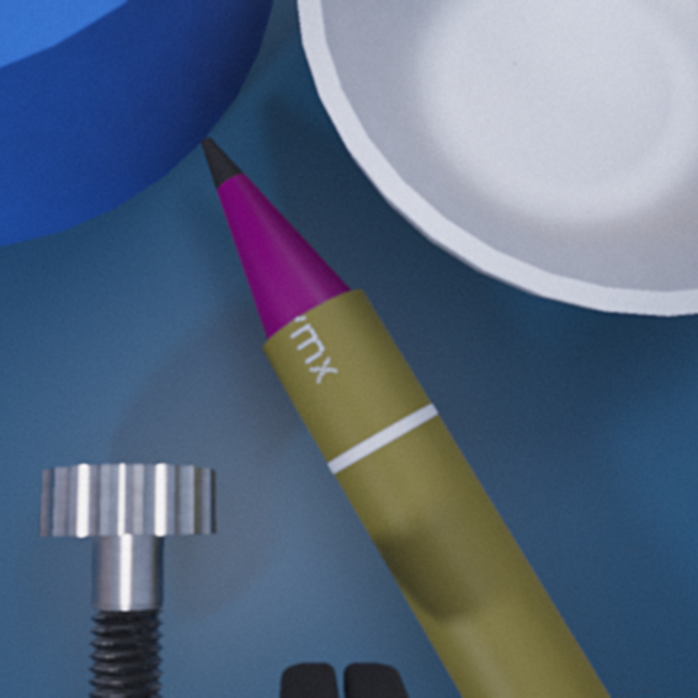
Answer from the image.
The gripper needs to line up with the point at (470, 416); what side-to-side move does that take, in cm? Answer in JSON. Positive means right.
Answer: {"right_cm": 2.3}
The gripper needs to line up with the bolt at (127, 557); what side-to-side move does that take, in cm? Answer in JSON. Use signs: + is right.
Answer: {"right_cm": -2.7}
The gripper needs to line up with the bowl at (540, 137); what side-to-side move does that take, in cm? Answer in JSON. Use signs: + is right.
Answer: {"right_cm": 3.6}
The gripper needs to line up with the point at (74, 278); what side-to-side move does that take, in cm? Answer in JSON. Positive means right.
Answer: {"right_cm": -3.9}
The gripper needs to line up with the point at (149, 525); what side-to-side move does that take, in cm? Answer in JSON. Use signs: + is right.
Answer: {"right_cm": -2.4}
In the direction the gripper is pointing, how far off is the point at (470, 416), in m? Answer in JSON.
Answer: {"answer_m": 0.034}
